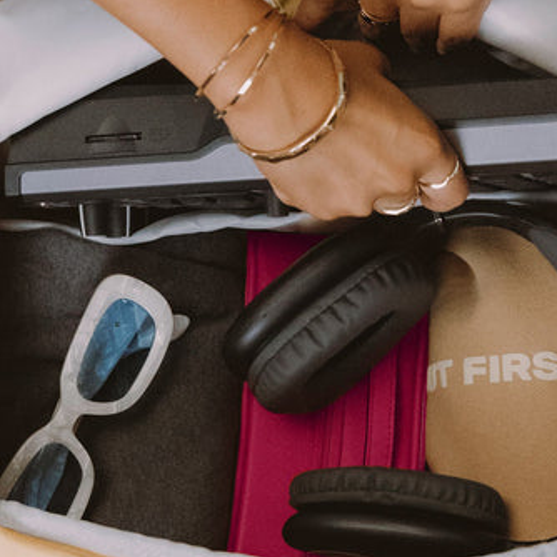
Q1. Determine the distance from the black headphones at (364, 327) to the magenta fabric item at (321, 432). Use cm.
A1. 7.4 centimeters

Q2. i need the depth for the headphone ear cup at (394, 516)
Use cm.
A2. 79.9 centimeters

